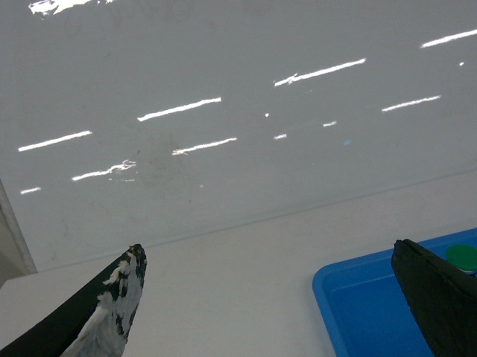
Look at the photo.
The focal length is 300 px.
Operator: Compared with the spot now at the image centre, does the shallow blue tray at (370, 323) slip out of the picture later or earlier when the camera turns right?
[a] earlier
[b] later
Robot: b
Operator: If you ran np.fliplr on the photo, which side would the green button at (460, 256) appear on, left or right?
[a] left
[b] right
Robot: a
Operator: Someone who gets it wrong says the green button at (460, 256) is on which side of the gripper in the camera view, right or left?
[a] left
[b] right
Robot: a
